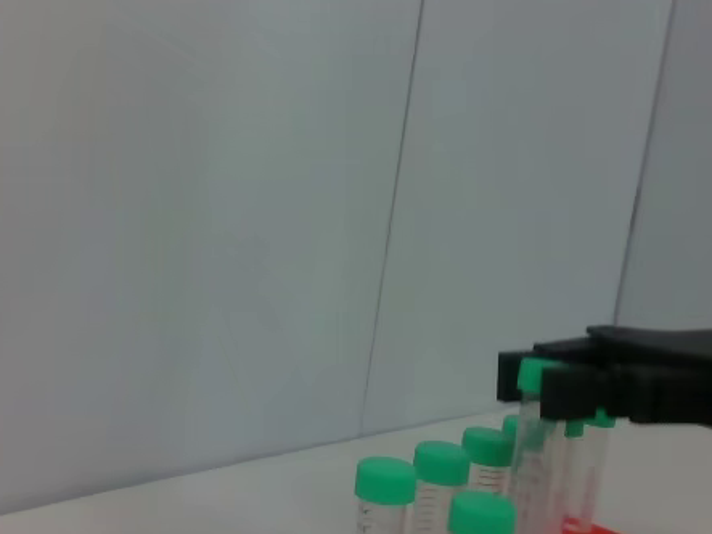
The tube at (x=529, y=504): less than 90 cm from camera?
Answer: yes
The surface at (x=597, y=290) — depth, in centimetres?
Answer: 100.9 cm
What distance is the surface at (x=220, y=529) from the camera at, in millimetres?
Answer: 553 mm
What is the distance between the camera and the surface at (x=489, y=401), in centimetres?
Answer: 89.9 cm
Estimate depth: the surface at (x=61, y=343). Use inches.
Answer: 21.8 in
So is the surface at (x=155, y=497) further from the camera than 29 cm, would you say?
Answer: yes
